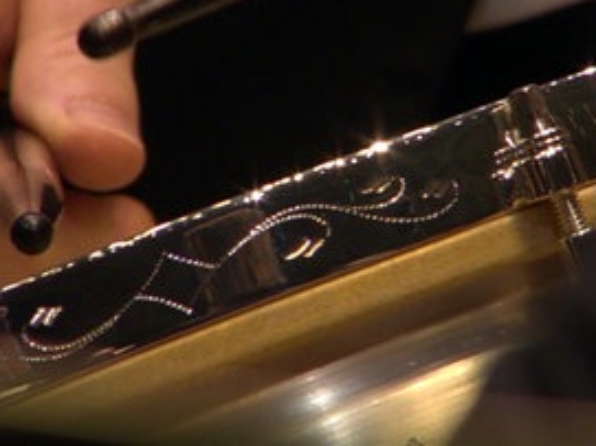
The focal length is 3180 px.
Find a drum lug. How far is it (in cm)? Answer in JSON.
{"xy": [542, 165], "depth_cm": 58.0}
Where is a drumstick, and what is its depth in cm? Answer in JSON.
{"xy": [18, 185], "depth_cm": 61.7}
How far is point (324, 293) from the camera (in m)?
0.582
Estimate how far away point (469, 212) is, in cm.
58.1
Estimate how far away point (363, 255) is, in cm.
57.8
